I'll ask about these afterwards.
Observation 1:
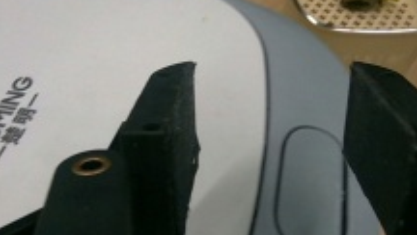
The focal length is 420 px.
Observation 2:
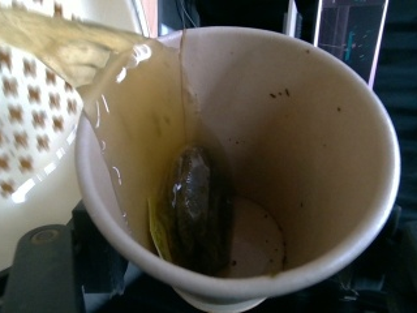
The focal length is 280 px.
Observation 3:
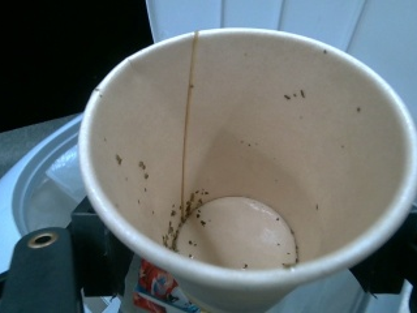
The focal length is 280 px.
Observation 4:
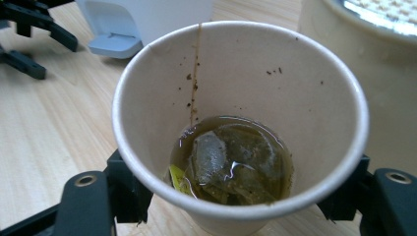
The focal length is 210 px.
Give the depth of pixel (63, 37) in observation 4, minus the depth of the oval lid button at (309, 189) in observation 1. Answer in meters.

0.194 m

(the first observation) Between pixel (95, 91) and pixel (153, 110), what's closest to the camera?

Pixel (153, 110)

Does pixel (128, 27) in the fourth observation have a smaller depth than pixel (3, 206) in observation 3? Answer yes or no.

No

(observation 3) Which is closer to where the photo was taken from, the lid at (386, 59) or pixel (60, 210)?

The lid at (386, 59)

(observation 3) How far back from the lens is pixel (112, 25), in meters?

1.271 m

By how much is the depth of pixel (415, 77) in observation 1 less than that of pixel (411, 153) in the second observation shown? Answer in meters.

1.459 m

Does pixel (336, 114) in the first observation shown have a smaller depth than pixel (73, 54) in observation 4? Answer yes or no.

Yes

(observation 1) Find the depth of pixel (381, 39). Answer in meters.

0.346 m

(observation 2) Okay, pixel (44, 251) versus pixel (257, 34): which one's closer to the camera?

Pixel (44, 251)

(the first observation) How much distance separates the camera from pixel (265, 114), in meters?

0.136 m

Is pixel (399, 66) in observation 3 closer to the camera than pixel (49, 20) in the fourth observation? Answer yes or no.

Yes

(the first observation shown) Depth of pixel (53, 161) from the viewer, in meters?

0.118 m

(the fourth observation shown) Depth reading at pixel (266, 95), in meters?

0.102 m

